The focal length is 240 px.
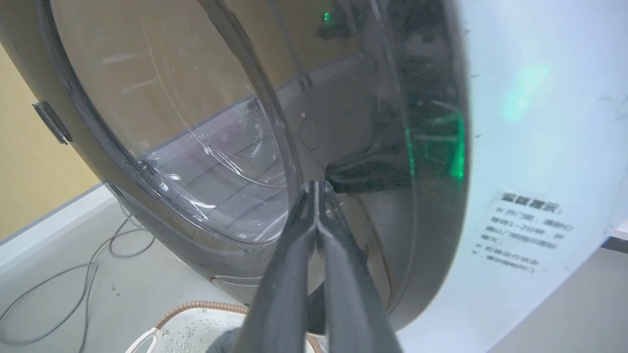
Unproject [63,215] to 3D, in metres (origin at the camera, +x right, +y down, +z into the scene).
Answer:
(-0.916, 0.149, 0.835)

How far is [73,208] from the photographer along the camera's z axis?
0.86 metres

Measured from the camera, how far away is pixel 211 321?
409mm

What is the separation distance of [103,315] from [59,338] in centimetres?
10.2

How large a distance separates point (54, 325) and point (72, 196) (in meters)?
0.49

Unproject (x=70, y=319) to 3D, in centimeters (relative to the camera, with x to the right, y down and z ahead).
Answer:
(-60.1, 36.0, 55.3)

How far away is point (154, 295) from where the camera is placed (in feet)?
1.94

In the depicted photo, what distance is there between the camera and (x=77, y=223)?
2.697ft

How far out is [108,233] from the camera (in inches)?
30.45

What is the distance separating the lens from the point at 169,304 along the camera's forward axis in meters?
0.57

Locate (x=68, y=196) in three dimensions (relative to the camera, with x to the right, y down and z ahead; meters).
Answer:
(-0.896, 0.081, 0.841)

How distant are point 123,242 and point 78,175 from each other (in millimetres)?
366

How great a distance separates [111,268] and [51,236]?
35.5 centimetres

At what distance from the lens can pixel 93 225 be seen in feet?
2.64

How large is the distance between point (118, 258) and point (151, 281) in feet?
0.54

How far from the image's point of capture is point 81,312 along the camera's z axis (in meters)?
0.57

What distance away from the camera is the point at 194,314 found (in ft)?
1.33
